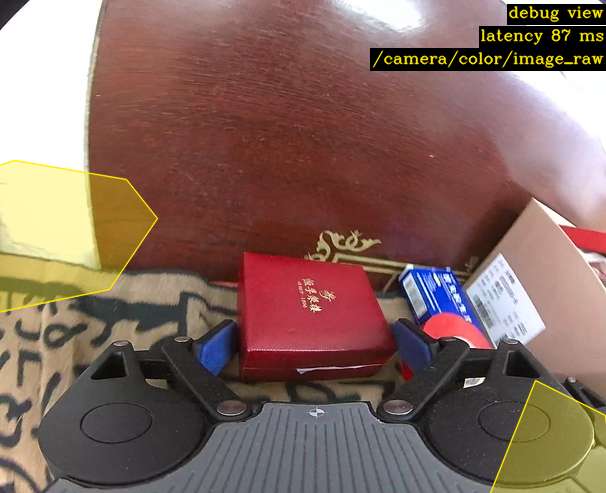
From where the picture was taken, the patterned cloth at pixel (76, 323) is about ten centimetres away.
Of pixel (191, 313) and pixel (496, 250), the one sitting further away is pixel (496, 250).
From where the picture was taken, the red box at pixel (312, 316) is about thirteen centimetres away.
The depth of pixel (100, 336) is eleven centimetres.
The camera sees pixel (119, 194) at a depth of thirteen centimetres.
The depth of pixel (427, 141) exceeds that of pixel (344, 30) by five centimetres.
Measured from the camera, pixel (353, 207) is eighteen centimetres away.
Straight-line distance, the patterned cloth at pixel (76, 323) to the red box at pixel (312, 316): twelve centimetres.
